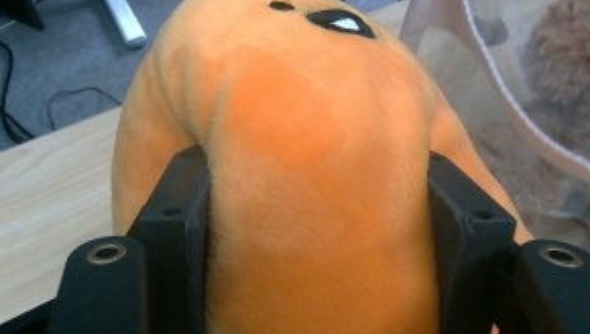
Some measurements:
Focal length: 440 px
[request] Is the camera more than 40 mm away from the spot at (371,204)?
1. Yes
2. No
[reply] 1
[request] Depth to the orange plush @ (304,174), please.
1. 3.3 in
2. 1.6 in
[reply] 1
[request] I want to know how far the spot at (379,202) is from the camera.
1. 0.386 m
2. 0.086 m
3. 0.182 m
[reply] 2
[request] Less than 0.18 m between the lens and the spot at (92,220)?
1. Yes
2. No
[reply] 2
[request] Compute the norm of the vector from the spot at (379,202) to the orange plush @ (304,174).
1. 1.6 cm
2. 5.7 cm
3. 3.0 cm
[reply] 1
